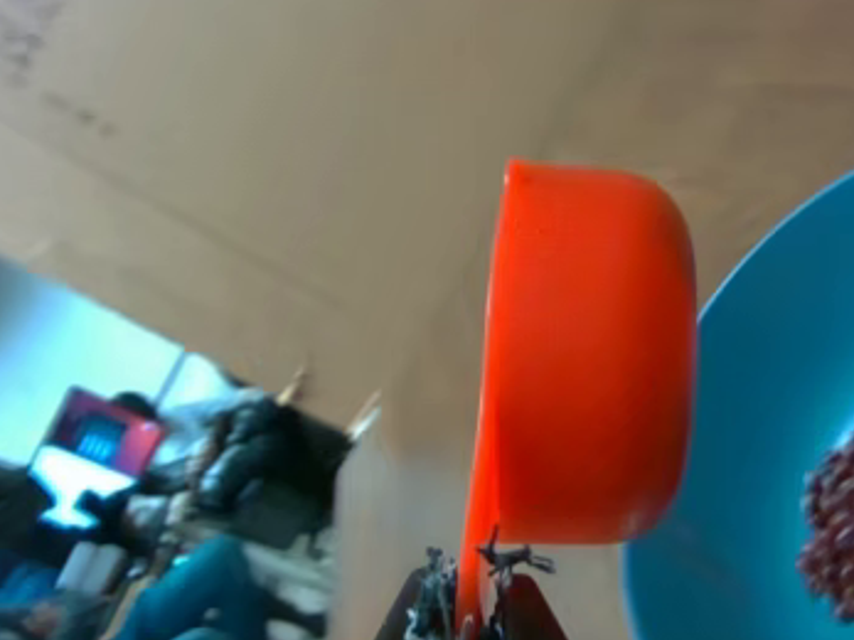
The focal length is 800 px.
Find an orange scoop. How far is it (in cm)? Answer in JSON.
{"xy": [589, 338], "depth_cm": 10.6}
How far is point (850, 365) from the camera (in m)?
0.271
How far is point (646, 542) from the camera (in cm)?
25.1
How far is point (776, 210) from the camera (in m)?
0.459
